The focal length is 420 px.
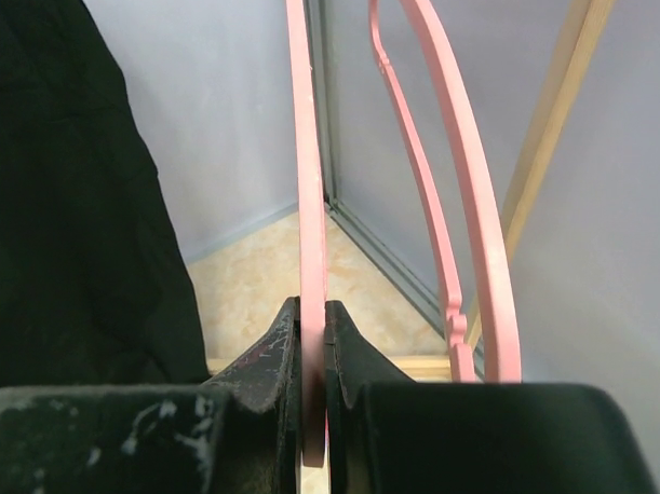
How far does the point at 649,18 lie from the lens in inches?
11.13

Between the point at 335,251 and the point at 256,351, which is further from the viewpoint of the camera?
the point at 335,251

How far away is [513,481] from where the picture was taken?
3.0cm

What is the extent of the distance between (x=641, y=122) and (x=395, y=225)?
0.429 m

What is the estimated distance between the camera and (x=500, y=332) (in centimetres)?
11.2

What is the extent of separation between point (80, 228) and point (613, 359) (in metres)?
0.568

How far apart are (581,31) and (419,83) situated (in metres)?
0.266

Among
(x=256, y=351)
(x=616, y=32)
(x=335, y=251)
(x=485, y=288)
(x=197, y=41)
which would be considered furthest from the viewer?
(x=335, y=251)

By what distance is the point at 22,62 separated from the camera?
1.155 ft

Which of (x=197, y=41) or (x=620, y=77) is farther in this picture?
(x=197, y=41)

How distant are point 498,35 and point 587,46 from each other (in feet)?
0.506

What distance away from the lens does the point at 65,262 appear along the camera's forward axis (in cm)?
40.7

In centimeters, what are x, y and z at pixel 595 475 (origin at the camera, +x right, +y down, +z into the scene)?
(1.9, 1.7, 3.0)

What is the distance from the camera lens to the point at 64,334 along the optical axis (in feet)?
1.298

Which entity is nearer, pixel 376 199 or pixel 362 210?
pixel 376 199

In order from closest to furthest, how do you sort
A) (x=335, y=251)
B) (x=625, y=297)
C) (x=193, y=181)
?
(x=625, y=297)
(x=193, y=181)
(x=335, y=251)

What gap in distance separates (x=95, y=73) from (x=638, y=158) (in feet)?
1.644

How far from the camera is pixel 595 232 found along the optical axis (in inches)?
15.39

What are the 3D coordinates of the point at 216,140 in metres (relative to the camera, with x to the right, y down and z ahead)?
(-0.180, -0.168, 0.670)

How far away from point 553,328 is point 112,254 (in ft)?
1.702

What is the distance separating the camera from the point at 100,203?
441mm

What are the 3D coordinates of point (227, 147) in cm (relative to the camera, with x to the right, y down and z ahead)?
(-16.7, -16.3, 69.0)

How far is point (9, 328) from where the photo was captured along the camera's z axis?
346 mm
